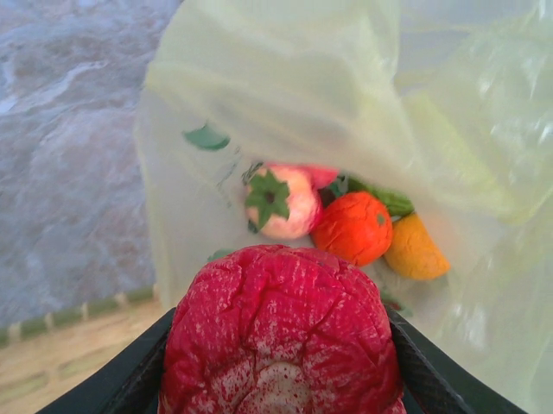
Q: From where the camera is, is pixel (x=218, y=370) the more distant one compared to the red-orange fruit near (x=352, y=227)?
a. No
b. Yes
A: a. No
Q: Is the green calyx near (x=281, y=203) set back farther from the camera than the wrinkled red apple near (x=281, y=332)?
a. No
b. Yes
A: b. Yes
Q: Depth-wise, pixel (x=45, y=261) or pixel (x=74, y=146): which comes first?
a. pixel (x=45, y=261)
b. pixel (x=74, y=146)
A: a. pixel (x=45, y=261)
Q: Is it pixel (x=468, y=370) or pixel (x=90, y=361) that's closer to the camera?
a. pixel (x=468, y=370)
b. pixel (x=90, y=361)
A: b. pixel (x=90, y=361)
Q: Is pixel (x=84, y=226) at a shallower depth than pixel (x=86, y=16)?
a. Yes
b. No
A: a. Yes
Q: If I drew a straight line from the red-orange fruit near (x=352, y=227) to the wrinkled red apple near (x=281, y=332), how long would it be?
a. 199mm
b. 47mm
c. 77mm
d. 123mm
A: a. 199mm
